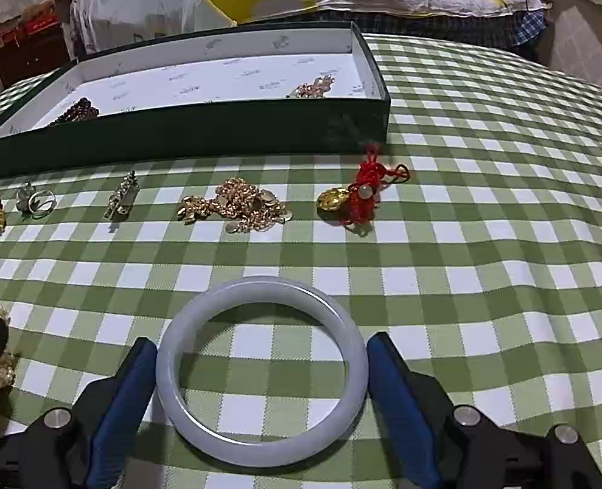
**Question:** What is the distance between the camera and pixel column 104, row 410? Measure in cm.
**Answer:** roughly 7.4cm

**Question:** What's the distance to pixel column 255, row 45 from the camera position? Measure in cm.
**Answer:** roughly 35.4cm

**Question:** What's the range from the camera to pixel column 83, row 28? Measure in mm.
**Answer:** roughly 1521mm

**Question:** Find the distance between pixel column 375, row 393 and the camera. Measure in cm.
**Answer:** roughly 10.7cm

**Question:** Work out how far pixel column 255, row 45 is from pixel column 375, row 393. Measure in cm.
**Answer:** roughly 36.3cm

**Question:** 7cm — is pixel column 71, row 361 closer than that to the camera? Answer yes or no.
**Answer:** no

